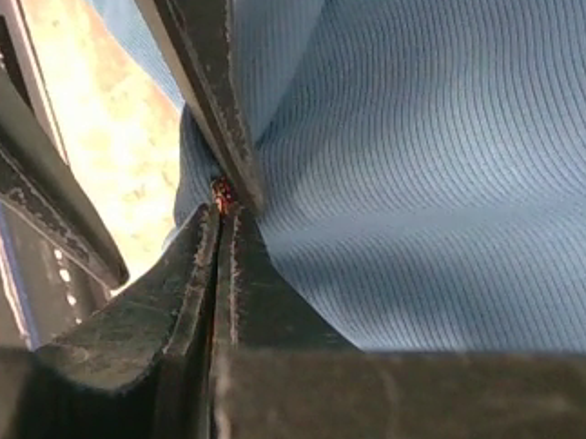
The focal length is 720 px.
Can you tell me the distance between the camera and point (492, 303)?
166 millimetres

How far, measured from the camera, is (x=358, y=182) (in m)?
0.177

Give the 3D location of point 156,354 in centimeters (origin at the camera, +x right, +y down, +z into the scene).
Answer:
(-1.4, 1.4, 7.6)

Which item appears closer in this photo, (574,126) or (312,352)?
(312,352)

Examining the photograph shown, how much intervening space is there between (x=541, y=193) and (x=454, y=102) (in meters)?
0.027

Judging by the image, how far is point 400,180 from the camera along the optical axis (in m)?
0.173

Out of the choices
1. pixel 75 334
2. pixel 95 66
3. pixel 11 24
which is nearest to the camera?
pixel 75 334

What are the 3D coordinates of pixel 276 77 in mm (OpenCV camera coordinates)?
(-4, -35, 172)

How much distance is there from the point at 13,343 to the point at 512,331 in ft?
1.127

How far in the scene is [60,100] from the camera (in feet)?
1.130

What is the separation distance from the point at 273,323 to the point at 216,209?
0.203 feet

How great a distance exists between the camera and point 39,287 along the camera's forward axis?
394 millimetres

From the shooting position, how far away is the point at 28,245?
1.301 ft

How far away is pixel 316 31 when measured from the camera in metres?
0.176

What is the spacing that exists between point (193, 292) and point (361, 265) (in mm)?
92

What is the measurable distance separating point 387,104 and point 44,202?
8.3 centimetres

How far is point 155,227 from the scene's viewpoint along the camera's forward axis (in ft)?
0.981

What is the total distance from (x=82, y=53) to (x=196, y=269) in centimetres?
24.4

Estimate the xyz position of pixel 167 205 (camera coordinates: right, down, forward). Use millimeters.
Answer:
(-51, -6, 289)

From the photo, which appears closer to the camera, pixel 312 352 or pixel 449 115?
pixel 312 352

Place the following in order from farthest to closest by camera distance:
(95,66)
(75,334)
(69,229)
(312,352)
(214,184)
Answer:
(95,66) > (214,184) > (69,229) > (75,334) > (312,352)

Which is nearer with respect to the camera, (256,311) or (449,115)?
(256,311)

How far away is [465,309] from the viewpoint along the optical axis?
0.562 feet
